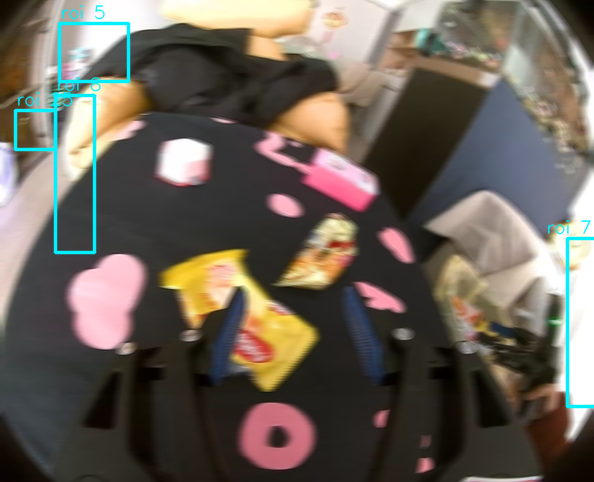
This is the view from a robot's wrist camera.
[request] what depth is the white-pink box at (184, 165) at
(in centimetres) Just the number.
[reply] 23.8
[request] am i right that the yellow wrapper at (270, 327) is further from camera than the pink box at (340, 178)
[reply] no
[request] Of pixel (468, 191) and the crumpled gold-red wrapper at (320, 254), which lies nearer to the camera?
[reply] crumpled gold-red wrapper at (320, 254)
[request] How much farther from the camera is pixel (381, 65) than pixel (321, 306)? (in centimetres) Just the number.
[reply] 230.7
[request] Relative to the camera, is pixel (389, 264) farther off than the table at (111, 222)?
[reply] yes
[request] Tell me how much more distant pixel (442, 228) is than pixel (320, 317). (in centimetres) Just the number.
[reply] 32.6
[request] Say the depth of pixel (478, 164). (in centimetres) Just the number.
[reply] 41.5
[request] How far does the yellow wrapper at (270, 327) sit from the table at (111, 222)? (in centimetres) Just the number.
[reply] 19.3
